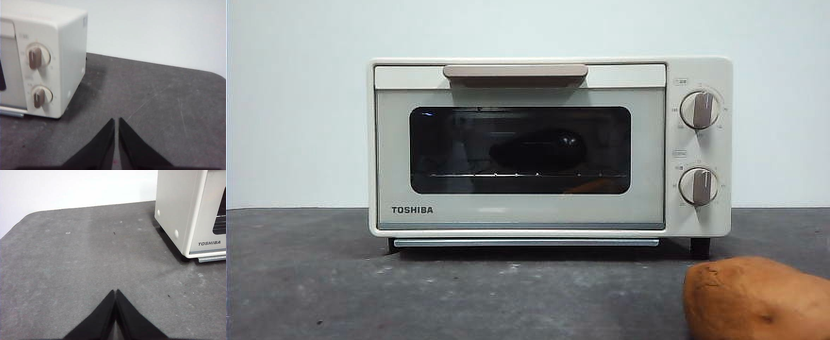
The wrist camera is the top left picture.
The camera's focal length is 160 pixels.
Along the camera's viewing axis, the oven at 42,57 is 24.4 cm out.
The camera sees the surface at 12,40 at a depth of 23.6 cm.
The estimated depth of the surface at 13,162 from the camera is 24.9 cm.
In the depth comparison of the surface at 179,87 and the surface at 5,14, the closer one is the surface at 5,14.
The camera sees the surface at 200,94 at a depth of 54.9 cm.
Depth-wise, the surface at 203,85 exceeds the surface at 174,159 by 30.7 cm.
